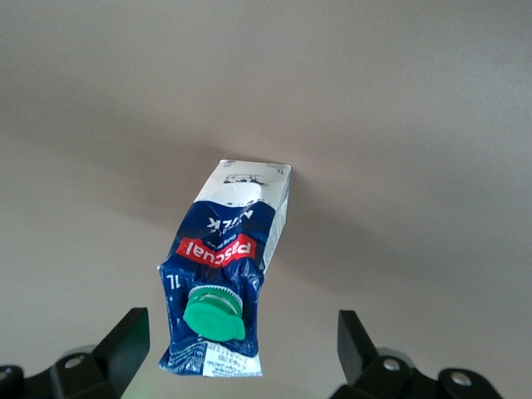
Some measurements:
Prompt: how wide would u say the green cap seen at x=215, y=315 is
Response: The green cap seen at x=215, y=315: about 32 mm.

